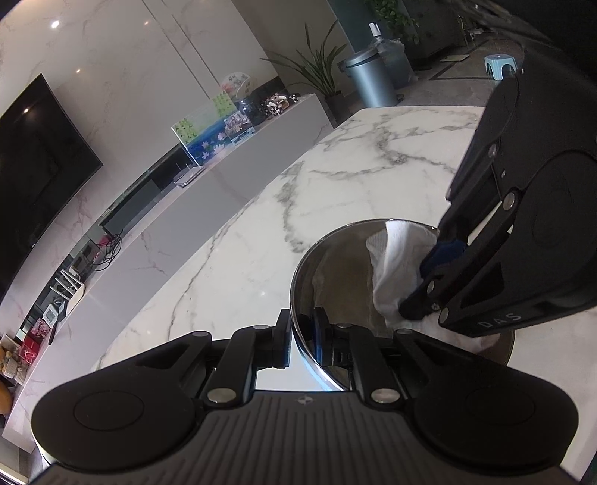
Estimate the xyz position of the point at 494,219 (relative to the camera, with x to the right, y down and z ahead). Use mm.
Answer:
(72, -11, 87)

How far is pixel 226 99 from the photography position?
144.1 cm

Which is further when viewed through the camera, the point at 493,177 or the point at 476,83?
the point at 476,83

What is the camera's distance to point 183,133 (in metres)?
1.37

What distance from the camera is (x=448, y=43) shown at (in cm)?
199.2

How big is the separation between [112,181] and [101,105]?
44.6 cm

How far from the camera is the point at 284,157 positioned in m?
1.53

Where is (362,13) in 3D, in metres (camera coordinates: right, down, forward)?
(0.501, -1.987, 1.694)

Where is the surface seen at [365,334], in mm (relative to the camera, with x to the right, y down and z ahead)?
(22, 30, 92)

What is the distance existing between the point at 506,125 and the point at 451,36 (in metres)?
3.27

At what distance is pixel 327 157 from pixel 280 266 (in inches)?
10.08

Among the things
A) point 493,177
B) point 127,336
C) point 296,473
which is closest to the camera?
point 296,473

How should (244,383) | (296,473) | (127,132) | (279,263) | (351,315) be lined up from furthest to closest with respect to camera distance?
(127,132), (279,263), (351,315), (244,383), (296,473)

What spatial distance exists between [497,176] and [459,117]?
40.3 cm

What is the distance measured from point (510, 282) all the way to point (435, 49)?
9.467ft

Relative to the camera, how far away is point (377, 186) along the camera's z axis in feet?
1.19

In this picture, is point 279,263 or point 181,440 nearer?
point 181,440

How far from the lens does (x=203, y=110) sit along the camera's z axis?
4.563 feet

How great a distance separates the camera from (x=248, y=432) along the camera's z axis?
0.05m

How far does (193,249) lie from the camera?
1.38 meters

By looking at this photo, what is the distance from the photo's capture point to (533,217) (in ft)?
0.21

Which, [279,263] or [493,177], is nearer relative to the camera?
[493,177]

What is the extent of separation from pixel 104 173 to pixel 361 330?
161.8 centimetres
